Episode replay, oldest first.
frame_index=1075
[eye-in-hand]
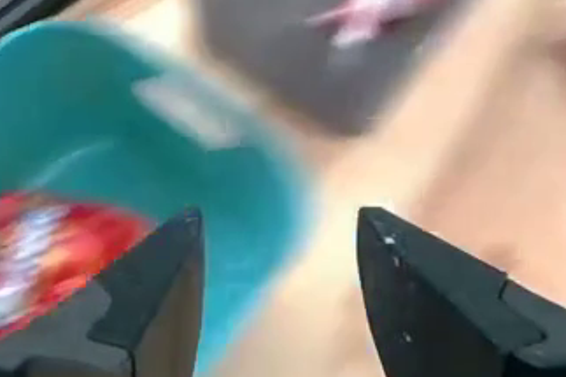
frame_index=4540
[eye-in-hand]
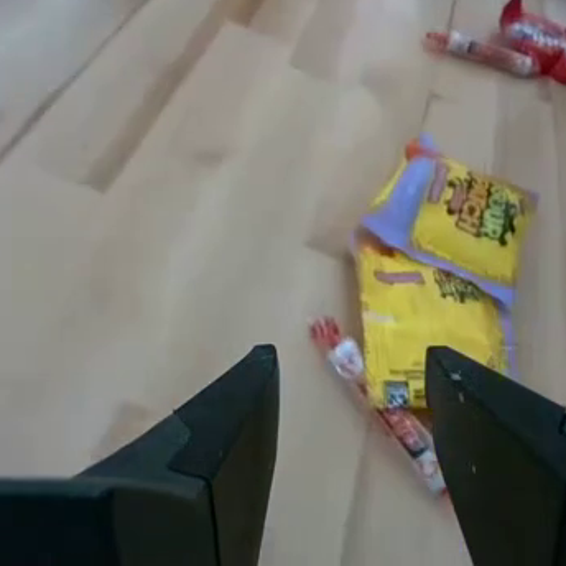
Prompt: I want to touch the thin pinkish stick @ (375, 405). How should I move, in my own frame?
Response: The thin pinkish stick @ (375, 405) is 1.6 cm right, 5.9 cm down and 7.5 cm forward.

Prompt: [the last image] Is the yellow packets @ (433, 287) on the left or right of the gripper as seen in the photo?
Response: The yellow packets @ (433, 287)? right.

